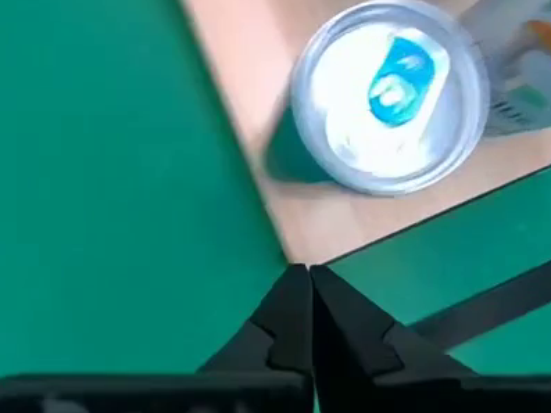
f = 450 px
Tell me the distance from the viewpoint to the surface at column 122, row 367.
Its depth is about 29.0 centimeters.
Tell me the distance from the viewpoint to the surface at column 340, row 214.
Its depth is about 25.7 centimeters.
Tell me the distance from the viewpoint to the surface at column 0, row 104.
Its depth is about 28.0 centimeters.
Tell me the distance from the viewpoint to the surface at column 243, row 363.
Its depth is about 6.1 centimeters.
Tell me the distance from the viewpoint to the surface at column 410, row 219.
Its depth is about 26.1 centimeters.
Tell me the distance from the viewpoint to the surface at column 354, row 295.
Its depth is about 8.7 centimeters.
